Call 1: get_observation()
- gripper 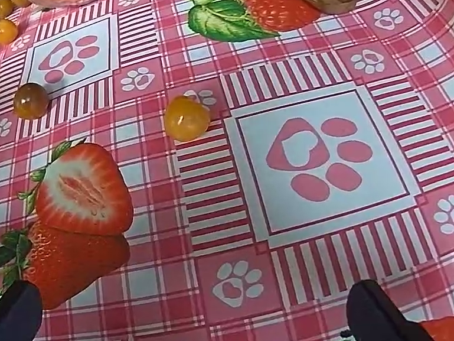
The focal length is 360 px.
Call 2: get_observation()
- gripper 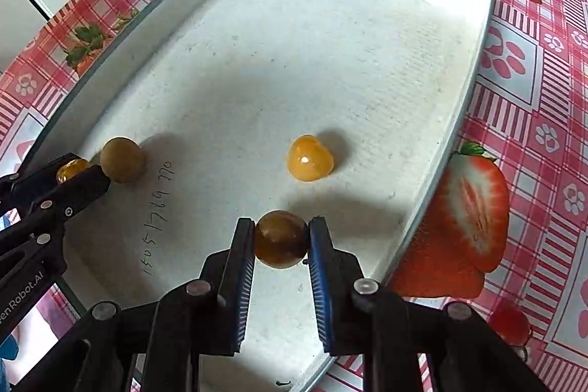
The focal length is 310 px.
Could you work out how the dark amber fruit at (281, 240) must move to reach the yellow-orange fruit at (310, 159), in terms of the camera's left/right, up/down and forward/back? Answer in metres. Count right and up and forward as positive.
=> 0.013, 0.029, 0.025
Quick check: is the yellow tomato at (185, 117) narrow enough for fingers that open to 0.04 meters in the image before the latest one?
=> Yes
